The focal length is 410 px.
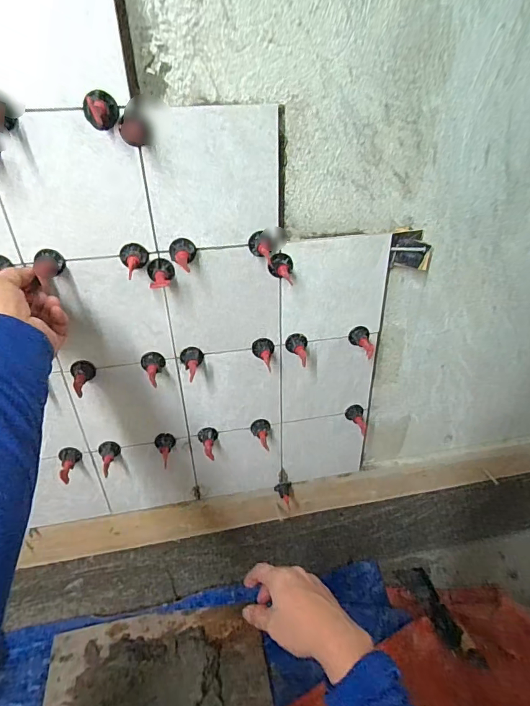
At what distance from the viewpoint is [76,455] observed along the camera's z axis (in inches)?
24.98

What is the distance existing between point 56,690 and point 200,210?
94.8 cm

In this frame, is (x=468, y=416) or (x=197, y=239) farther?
(x=468, y=416)

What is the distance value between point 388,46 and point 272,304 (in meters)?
0.316

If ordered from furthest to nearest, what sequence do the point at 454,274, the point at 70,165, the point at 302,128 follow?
the point at 454,274 > the point at 302,128 > the point at 70,165

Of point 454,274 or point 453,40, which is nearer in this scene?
point 453,40

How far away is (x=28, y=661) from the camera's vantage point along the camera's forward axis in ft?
2.800

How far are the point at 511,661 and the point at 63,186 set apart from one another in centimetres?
112.6

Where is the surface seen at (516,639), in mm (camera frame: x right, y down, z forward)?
(512, 584, 842)

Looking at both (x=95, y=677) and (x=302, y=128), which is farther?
(x=95, y=677)

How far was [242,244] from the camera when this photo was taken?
513mm

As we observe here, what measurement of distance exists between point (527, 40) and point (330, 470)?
0.675m

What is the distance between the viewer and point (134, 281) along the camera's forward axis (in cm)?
51.4

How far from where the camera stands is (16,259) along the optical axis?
46.8cm

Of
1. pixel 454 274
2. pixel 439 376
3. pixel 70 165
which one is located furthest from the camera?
pixel 439 376

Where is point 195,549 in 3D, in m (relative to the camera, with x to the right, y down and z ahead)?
(-0.145, 0.407, 0.857)

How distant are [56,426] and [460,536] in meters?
0.976

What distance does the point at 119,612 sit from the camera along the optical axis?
90.4cm

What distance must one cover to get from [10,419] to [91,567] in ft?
2.045

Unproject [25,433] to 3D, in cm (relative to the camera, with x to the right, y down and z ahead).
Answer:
(-19.2, 6.4, 33.1)

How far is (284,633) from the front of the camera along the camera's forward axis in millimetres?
439

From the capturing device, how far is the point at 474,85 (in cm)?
48.7

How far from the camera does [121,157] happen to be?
0.437 meters
